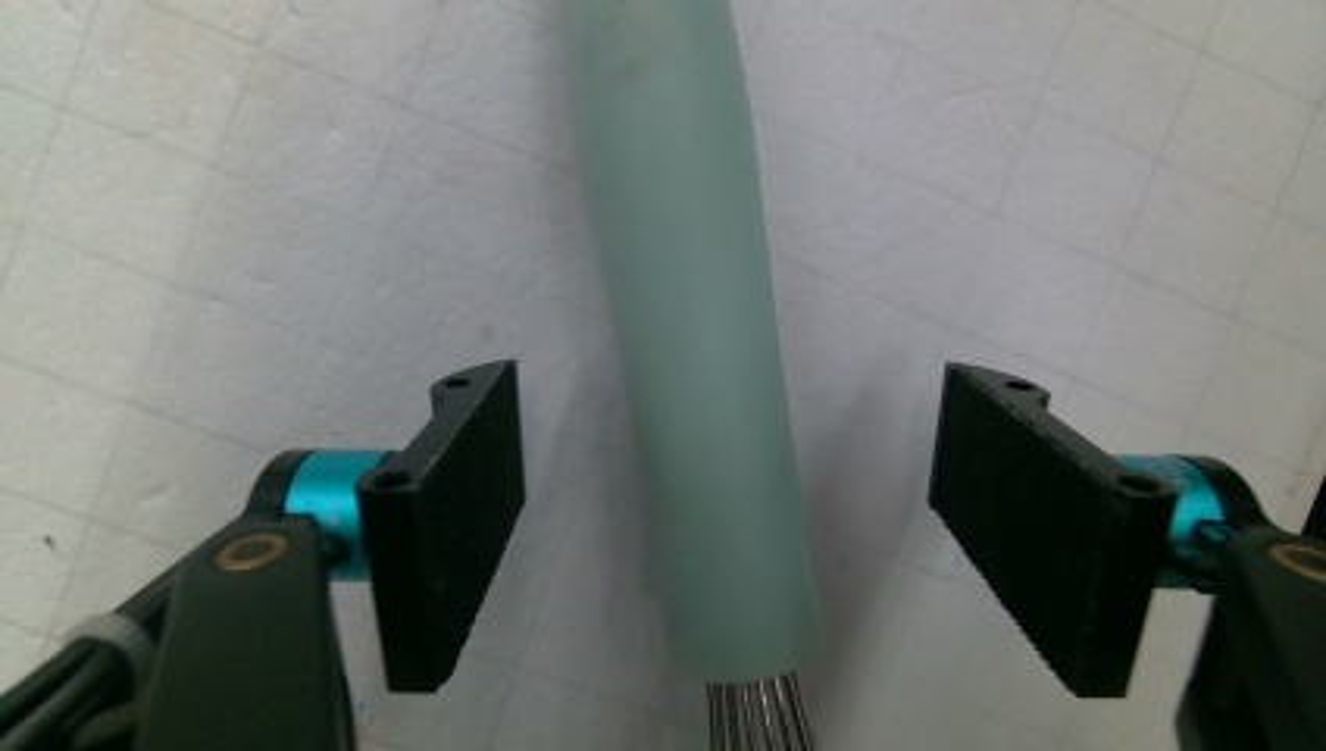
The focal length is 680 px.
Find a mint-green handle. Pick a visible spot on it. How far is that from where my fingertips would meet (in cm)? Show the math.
Where the fingertips would meet: at (721, 420), depth ≈ 11.4 cm
Mint-green handle: at (664, 139), depth ≈ 8.9 cm
Forward = object depth - fingertip depth = 8.9 - 11.4 = -2.5 cm
Right of the fingertips ≈ -0.9 cm
Down from the fingertips ≈ -3.8 cm
Total distance = √(forward² + right² + down²) = √((-2.5)² + (-0.9)² + (-3.8)²) = 4.6 cm
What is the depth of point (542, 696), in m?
0.11
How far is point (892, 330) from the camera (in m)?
0.12
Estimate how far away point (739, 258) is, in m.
0.09
